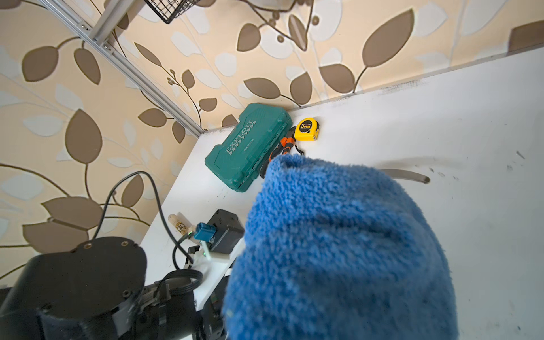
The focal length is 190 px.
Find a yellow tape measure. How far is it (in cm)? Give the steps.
Location: (306, 131)
Opposite edges: (296, 129), (319, 129)
Size in pixels = 319 - 296 = 23 px
Physical size ≈ 5.7 cm
Distance = focal length · physical size / size in pixels = 190 · 5.7 / 23 = 47.1 cm
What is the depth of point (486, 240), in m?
0.23
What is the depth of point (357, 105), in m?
0.46
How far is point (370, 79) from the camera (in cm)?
47.1
